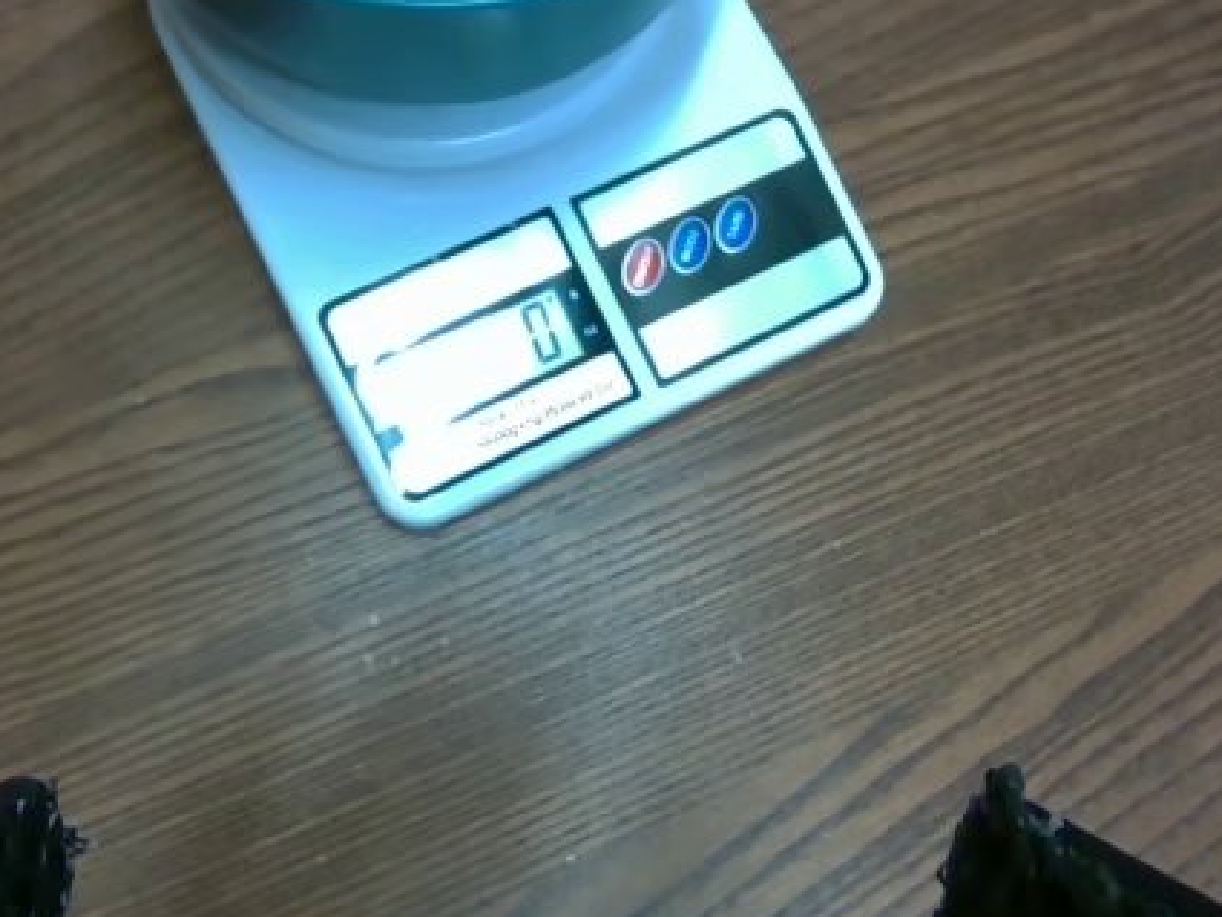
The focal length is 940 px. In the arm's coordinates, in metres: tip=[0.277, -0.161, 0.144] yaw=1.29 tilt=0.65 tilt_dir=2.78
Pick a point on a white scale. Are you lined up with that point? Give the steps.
White scale: at (562, 254)
Going straight down, the gripper lands at: (480, 745)
Gap right in the picture ≈ 0.019 m
Gap up in the picture ≈ 0.127 m
Picture right, in the arm's axes = (cos(yaw), sin(yaw)) = (cos(1.29), sin(1.29)) = (0.277, 0.961)
Picture up, in the arm's axes = (-sin(yaw), cos(yaw)) = (-0.961, 0.277)
Move = gap right × picture right + gap up × picture up = 0.019 × (0.277, 0.961) + 0.127 × (-0.961, 0.277) = (-0.117, 0.053) m
Target = tip + move = (0.277, -0.161) + (-0.117, 0.053) = (0.160, -0.108) m
Length of the move = √((-0.117)² + 0.053²) = 0.128 m
Lined up (within 0.02 m)? 0.128 ≥ 0.02, so no
